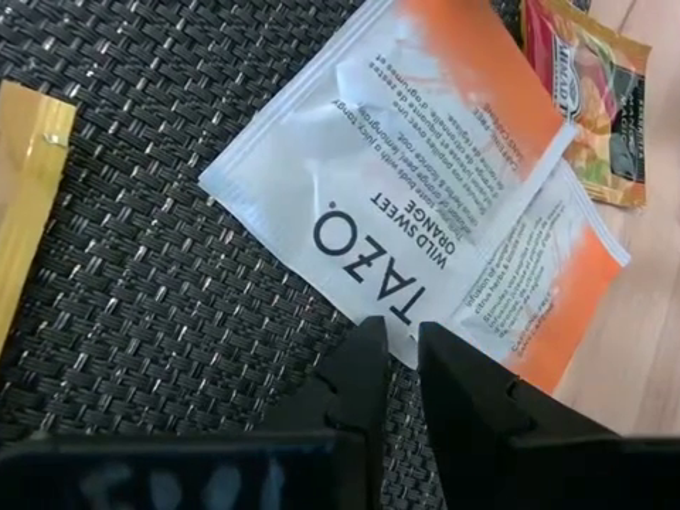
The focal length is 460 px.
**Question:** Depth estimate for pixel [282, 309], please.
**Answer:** 8.5 cm

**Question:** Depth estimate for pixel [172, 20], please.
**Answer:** 8.2 cm

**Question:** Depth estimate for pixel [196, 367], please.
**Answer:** 7.7 cm

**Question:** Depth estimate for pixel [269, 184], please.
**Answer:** 8.8 cm

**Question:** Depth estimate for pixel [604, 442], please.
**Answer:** 3.8 cm

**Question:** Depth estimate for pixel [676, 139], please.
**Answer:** 16.5 cm

